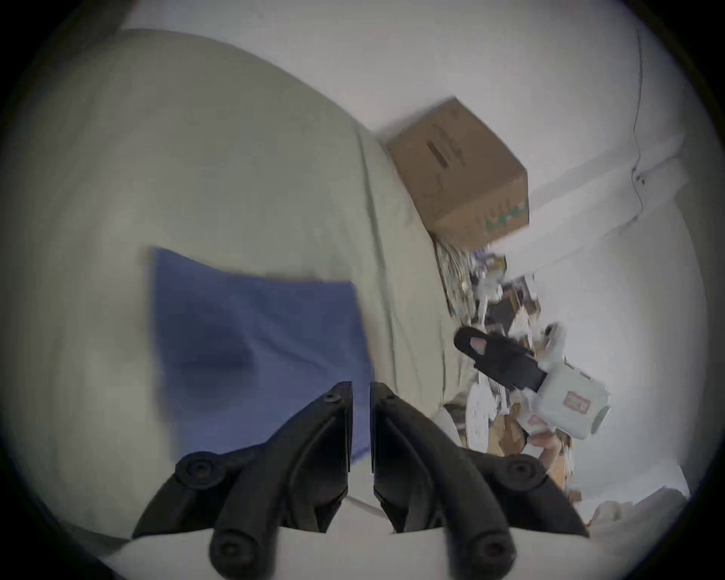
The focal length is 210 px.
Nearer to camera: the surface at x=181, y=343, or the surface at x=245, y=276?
The surface at x=181, y=343
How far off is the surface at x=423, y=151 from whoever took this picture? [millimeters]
869 mm
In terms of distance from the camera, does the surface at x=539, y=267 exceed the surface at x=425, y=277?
Yes
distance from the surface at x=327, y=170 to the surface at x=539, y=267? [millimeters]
3303 mm
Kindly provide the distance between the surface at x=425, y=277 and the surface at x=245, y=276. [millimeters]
495 mm
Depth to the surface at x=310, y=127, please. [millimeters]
433 mm
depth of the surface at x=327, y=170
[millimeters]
407 mm
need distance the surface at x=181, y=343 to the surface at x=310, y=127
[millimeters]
551 mm
